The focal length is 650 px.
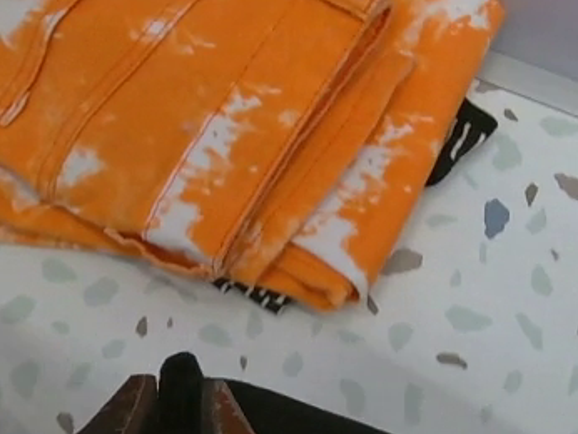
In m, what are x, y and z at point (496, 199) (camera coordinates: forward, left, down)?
(0.346, -0.104, -0.008)

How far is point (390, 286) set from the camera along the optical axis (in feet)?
1.070

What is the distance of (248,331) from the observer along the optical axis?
31.7 centimetres

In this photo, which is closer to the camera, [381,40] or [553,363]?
[553,363]

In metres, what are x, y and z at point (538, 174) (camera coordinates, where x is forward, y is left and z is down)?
(0.352, -0.126, -0.021)

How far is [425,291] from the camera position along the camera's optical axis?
1.066 feet

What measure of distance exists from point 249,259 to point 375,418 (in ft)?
0.306

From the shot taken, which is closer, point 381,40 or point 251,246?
point 251,246

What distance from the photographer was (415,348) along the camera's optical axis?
0.313 m

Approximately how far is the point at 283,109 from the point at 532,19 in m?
0.158

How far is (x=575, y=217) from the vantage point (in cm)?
34.1

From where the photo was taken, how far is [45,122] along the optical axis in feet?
1.030

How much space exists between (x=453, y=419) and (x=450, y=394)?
0.011m

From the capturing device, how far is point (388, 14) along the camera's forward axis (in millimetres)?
350

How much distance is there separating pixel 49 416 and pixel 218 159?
149 millimetres

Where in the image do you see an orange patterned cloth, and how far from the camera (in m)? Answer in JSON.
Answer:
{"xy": [171, 84], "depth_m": 0.316}

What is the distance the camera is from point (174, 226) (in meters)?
0.292
